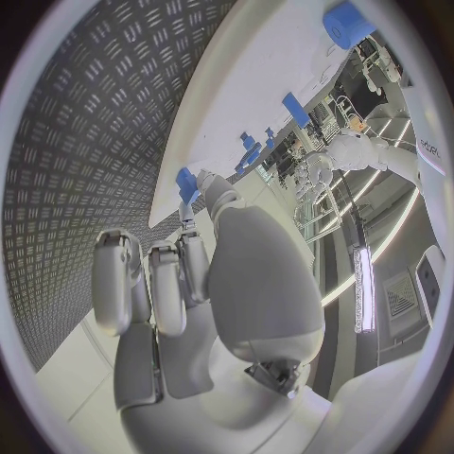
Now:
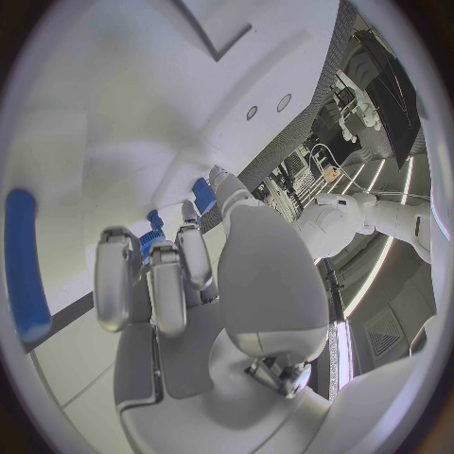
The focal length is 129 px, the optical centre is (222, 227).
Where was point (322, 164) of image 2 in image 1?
[347, 113]
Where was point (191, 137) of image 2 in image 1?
[295, 95]
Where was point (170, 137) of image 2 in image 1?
[293, 94]
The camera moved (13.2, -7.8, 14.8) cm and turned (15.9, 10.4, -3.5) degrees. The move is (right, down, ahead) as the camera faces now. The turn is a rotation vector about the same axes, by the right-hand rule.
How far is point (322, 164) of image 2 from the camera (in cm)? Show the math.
In image 1: (347, 113)
Lens distortion: too large to triangulate
Depth ≈ 276.8 cm
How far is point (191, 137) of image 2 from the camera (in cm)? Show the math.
In image 1: (295, 95)
Lens distortion: too large to triangulate
Depth ≈ 8.5 cm
